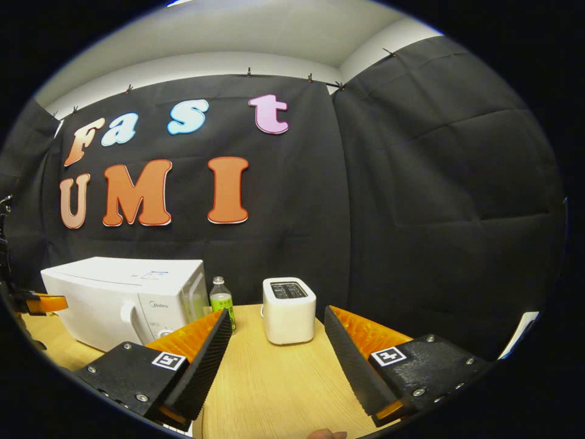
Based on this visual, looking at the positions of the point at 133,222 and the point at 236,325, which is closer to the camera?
the point at 236,325

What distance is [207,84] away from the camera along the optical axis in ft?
2.507

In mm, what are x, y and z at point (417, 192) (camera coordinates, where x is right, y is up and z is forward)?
(479, 115, 628)

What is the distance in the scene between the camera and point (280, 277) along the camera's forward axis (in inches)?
32.18

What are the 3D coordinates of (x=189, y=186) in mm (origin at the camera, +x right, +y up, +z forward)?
(-424, 158, 722)

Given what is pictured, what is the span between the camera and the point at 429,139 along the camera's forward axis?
559 mm

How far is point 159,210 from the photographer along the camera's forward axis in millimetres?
676

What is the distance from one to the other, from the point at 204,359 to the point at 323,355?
0.428 m

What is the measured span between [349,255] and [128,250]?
1.039 metres

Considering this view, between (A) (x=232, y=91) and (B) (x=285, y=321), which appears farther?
(A) (x=232, y=91)

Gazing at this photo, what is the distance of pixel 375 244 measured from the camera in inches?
31.49

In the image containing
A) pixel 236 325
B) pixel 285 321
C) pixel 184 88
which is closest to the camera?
pixel 285 321

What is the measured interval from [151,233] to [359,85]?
1421 millimetres

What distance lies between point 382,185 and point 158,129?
1.086 metres

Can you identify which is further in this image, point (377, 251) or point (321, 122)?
point (321, 122)

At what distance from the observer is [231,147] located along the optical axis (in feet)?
2.584

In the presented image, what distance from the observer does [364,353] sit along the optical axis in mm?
77

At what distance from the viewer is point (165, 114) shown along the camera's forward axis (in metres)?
0.690

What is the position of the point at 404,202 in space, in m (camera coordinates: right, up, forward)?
(0.447, 0.080, 0.685)

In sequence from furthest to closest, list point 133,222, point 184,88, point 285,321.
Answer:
point 184,88, point 133,222, point 285,321

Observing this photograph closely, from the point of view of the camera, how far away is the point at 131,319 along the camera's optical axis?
0.660 feet

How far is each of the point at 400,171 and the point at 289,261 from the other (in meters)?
0.646

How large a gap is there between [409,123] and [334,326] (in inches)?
34.85
